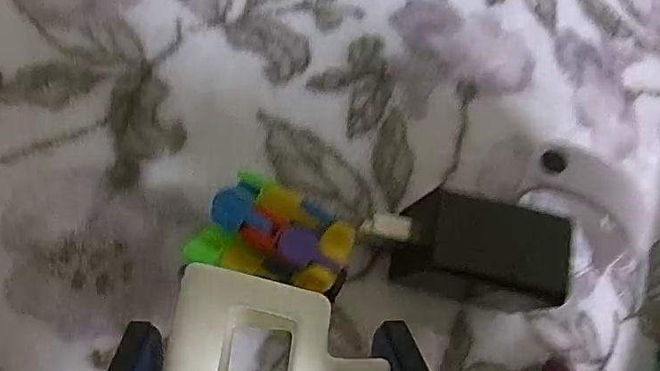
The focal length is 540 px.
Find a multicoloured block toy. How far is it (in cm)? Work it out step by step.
Pixel: (271, 232)
Endpoints: (211, 214), (345, 266)
Apparent size = √((345 − 211)² + (266 − 214)²) = 144 px
Real size ≈ 4.0 cm
Depth = focal length × real size ÷ apparent size = 540 × 4.0 ÷ 144 = 15.0 cm
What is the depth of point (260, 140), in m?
0.19
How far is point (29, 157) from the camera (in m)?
0.17
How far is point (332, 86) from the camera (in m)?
0.20
